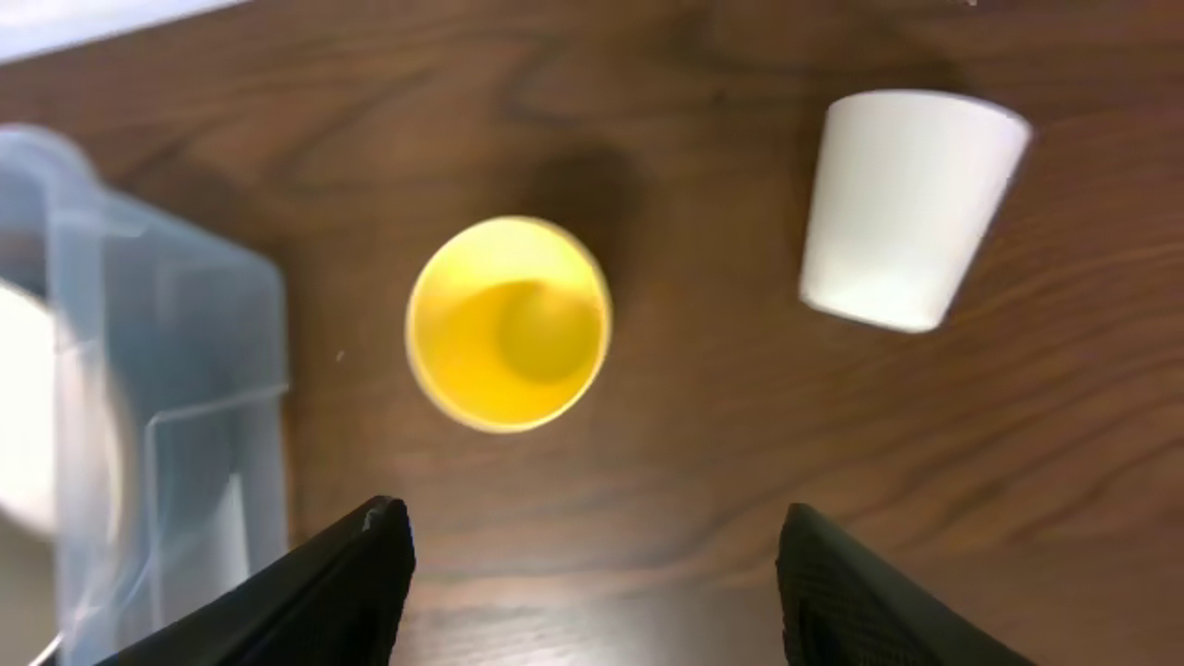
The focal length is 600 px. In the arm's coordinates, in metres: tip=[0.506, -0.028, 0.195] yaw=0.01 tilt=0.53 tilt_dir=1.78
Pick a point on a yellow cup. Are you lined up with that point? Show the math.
Yellow cup: pixel (507, 326)
Where the gripper would land: (636, 438)
Offset right in the picture ≈ -0.063 m
Offset up in the picture ≈ 0.056 m
Picture right, in the arm's axes = (cos(yaw), sin(yaw)) = (cos(0.01), sin(0.01)) = (1.000, 0.010)
Picture up, in the arm's axes = (-sin(yaw), cos(yaw)) = (-0.010, 1.000)
Move = offset right · picture right + offset up · picture up = -0.063 · (1.000, 0.010) + 0.056 · (-0.010, 1.000) = (-0.064, 0.055) m
Goal = tip + move = (0.506, -0.028) + (-0.064, 0.055) = (0.442, 0.027) m
Length of the move = √((-0.064)² + 0.055²) = 0.084 m
Lined up (within 0.02 m)? 0.084 ≥ 0.02, so no
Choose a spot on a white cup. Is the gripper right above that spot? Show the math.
White cup: pixel (909, 202)
Where the gripper would land: (636, 438)
Offset right in the picture ≈ 0.109 m
Offset up in the picture ≈ 0.097 m
Picture right, in the arm's axes = (cos(yaw), sin(yaw)) = (cos(0.01), sin(0.01)) = (1.000, 0.010)
Picture up, in the arm's axes = (-sin(yaw), cos(yaw)) = (-0.010, 1.000)
Move = offset right · picture right + offset up · picture up = 0.109 · (1.000, 0.010) + 0.097 · (-0.010, 1.000) = (0.108, 0.098) m
Goal = tip + move = (0.506, -0.028) + (0.108, 0.098) = (0.614, 0.070) m
Length of the move = √(0.108² + 0.098²) = 0.146 m
Lined up (within 0.02 m)? 0.146 ≥ 0.02, so no
